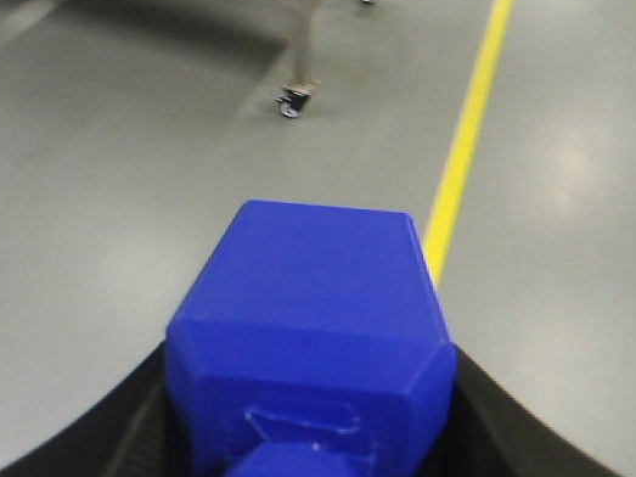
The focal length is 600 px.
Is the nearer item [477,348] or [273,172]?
[477,348]

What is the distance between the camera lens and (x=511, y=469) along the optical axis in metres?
0.080

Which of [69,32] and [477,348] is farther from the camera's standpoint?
[69,32]

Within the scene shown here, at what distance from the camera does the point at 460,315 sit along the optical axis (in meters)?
1.371

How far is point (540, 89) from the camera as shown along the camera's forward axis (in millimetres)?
1954

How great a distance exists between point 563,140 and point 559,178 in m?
0.170

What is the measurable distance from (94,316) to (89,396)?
19.3 cm

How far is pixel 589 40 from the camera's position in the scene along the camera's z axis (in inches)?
85.26

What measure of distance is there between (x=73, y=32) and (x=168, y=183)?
794 mm

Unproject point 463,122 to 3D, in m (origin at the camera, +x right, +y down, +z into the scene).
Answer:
(0.438, -0.350, 1.819)

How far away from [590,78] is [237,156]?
1211mm

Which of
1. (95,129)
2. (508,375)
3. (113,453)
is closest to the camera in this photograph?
(113,453)

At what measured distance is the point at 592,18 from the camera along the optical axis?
7.439 ft

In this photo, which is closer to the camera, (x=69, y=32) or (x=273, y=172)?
(x=273, y=172)

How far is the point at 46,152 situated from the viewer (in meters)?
1.636

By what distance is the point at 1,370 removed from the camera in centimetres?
122.7

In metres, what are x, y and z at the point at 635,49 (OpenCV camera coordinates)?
(1.117, -0.667, 2.150)

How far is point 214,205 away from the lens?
1551mm

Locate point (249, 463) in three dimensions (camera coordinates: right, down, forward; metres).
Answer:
(-0.010, 0.033, 0.090)

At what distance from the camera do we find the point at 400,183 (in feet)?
5.378

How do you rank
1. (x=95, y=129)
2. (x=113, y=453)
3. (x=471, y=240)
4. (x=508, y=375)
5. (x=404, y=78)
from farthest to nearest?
(x=404, y=78)
(x=95, y=129)
(x=471, y=240)
(x=508, y=375)
(x=113, y=453)

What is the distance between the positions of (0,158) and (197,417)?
5.713 ft

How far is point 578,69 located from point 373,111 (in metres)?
0.752
